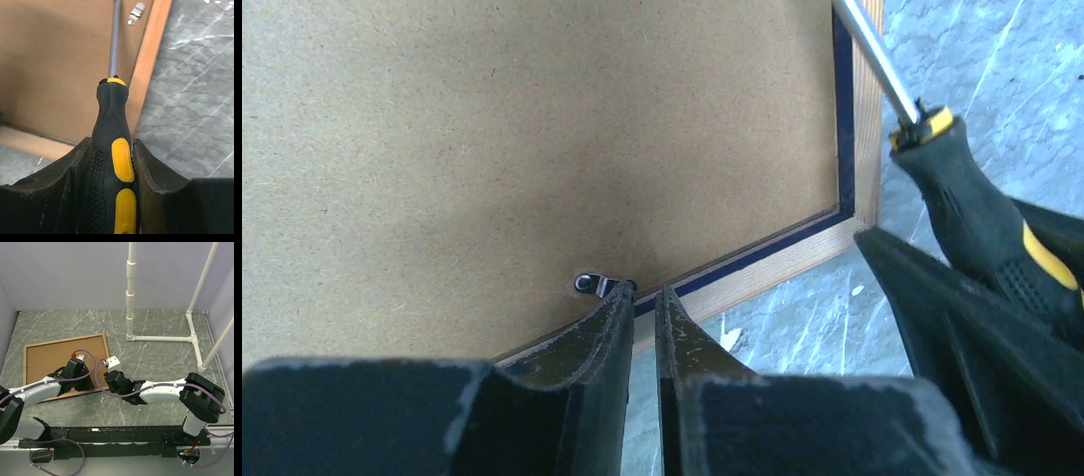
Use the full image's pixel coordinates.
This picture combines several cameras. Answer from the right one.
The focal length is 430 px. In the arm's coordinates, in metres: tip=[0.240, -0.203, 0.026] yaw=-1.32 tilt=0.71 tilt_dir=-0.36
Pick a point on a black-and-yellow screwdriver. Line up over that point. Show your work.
Black-and-yellow screwdriver: at (968, 213)
Where the gripper would land: (634, 281)
Error right in the image ≈ 0.078 m
Error up in the image ≈ 0.033 m
Image right, in the arm's axes = (cos(yaw), sin(yaw)) = (cos(-1.32), sin(-1.32)) = (0.248, -0.969)
Image up, in the arm's axes = (-sin(yaw), cos(yaw)) = (0.969, 0.248)
Move = error right × image right + error up × image up = 0.078 × (0.248, -0.969) + 0.033 × (0.969, 0.248) = (0.051, -0.067) m
Target = tip + move = (0.240, -0.203) + (0.051, -0.067) = (0.291, -0.270) m
Length of the move = √(0.051² + (-0.067)²) = 0.084 m
Lined up already (within 0.02 m)? 0.084 ≥ 0.02, so no
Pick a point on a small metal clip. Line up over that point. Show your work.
Small metal clip: at (589, 284)
Where the gripper would land: (634, 281)
Error right in the image ≈ -0.017 m
Error up in the image ≈ 0.001 m
Image right, in the arm's axes = (cos(yaw), sin(yaw)) = (cos(-1.32), sin(-1.32)) = (0.248, -0.969)
Image up, in the arm's axes = (-sin(yaw), cos(yaw)) = (0.969, 0.248)
Move = error right × image right + error up × image up = -0.017 × (0.248, -0.969) + 0.001 × (0.969, 0.248) = (-0.003, 0.017) m
Target = tip + move = (0.240, -0.203) + (-0.003, 0.017) = (0.237, -0.186) m
Length of the move = √((-0.003)² + 0.017²) = 0.017 m
Lined up already (within 0.02 m)? 0.017 < 0.02, so yes
